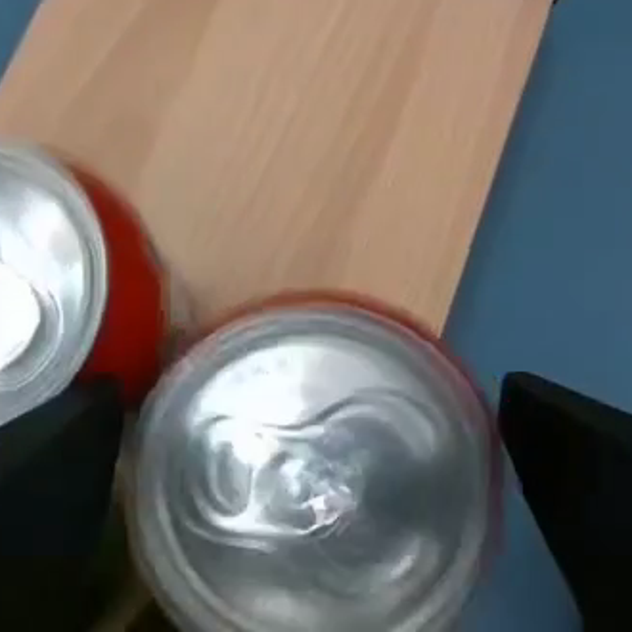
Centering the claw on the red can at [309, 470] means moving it 1 millimeter left and 3 millimeters down.
